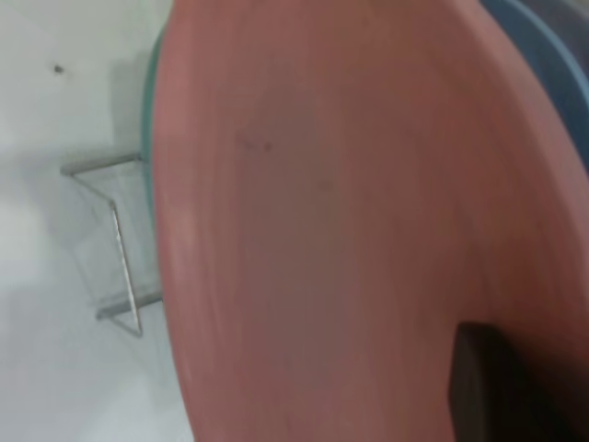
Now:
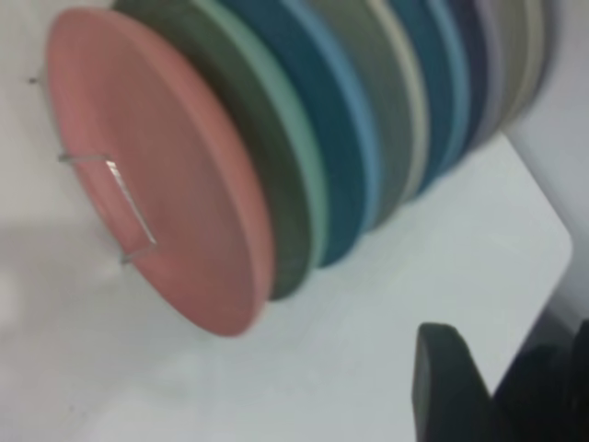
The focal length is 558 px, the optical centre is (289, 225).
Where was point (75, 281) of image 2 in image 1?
[29, 320]
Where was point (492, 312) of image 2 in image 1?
out of view
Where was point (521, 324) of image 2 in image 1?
out of view
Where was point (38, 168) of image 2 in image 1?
[28, 171]
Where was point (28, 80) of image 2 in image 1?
[52, 64]
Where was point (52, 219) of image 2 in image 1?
[25, 238]
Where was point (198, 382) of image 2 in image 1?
out of view
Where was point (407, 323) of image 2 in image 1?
out of view
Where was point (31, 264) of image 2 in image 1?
out of view
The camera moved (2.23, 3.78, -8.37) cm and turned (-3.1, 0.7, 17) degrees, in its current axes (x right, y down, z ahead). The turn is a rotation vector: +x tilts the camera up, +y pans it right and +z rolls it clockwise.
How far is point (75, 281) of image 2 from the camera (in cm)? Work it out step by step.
Match in image 1: (29, 320)
Lens distortion: small
Corrected for the turn = (29, 320) rotated by (3.1, -0.7, -17) degrees = (58, 362)
Parallax in y = 362 − 281 = 81 px
Pixels from centre = 362 − 225 = 137 px
Depth = (focal length × move down − pixels from centre × move ahead) ÷ parallax = (558 × 3.78 − 137 × (-8.37)) ÷ 81 = (2109.24 − (-1146.69)) ÷ 81 = 3255.93 ÷ 81 = 40.2 cm
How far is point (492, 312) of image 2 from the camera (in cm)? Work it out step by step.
Match in image 1: out of view, so can't triangulate
Estimated depth ≈ 60.6 cm
